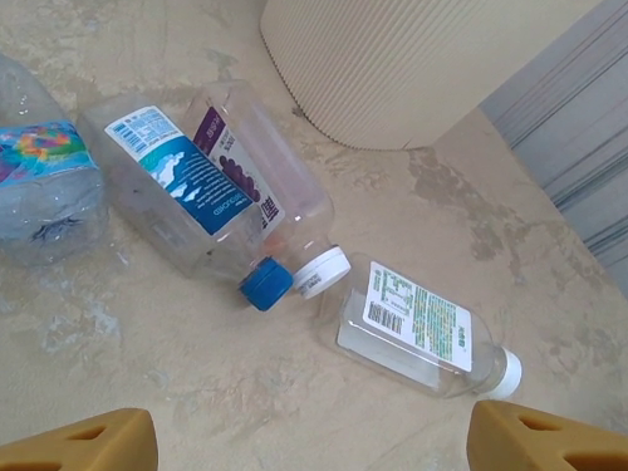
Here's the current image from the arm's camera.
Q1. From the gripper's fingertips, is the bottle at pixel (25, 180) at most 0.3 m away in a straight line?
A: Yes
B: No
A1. A

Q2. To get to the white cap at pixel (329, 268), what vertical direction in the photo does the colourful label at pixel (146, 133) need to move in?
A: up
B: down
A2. B

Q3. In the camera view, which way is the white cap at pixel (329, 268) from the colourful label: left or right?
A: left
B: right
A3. B

